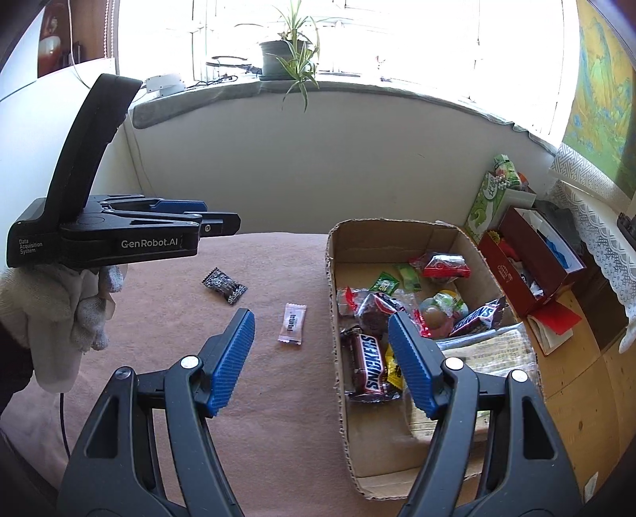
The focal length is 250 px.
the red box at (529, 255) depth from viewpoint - 53.7 cm
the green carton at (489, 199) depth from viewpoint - 66.5 cm
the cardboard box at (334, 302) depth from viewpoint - 19.2 cm
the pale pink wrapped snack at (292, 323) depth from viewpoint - 24.0 cm
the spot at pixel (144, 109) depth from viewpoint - 49.4 cm
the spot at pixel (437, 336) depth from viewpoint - 21.8 cm
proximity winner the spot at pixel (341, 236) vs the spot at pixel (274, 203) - the spot at pixel (341, 236)
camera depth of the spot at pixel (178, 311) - 24.5 cm
